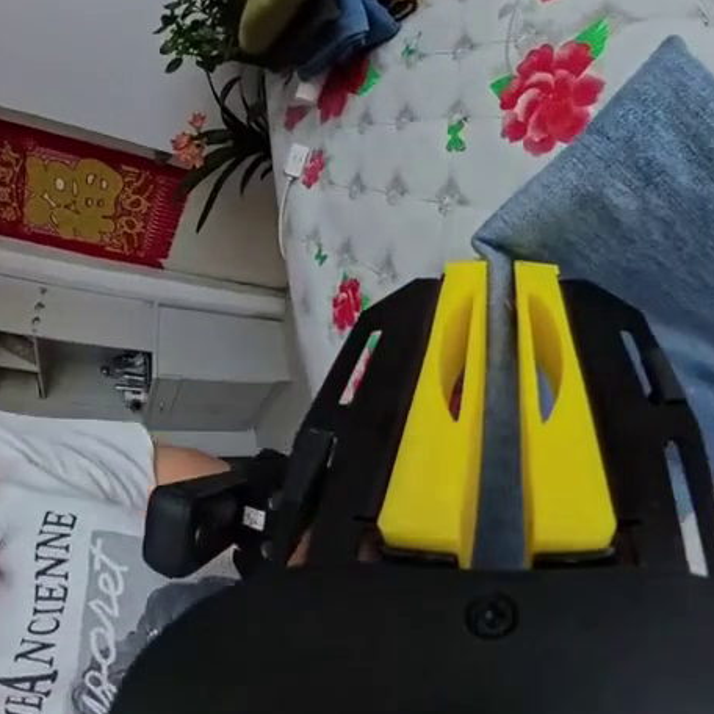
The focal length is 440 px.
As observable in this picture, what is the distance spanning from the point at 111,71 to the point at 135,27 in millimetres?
182

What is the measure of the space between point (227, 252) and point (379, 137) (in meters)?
1.952

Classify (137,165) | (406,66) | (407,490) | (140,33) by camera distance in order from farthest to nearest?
1. (137,165)
2. (140,33)
3. (406,66)
4. (407,490)

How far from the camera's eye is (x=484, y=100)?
0.431 metres

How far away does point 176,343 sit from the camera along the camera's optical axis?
93.97 inches

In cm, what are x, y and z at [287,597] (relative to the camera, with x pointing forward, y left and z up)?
(5.7, 1.1, -3.2)

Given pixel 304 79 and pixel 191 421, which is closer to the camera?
pixel 304 79

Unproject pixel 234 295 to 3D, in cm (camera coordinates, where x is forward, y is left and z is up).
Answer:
(256.1, 72.5, 33.8)

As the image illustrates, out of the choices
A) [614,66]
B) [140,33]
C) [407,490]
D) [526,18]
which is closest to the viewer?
[407,490]

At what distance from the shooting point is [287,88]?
974 millimetres

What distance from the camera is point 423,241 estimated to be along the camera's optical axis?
0.502 meters

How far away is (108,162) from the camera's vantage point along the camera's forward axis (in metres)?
1.734

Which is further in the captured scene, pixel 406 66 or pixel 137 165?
pixel 137 165

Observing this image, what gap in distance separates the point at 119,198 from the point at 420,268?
6.472 feet

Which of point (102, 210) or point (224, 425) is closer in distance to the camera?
point (102, 210)

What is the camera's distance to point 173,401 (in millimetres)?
2551

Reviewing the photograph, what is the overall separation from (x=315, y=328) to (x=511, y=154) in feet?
1.348

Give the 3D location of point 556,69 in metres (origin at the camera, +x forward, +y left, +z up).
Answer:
(0.347, -0.189, 0.288)

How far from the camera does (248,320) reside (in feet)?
8.738

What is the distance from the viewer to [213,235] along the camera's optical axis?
225.6cm

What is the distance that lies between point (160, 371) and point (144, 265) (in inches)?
22.53

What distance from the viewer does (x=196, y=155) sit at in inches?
53.40

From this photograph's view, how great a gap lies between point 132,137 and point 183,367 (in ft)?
3.997
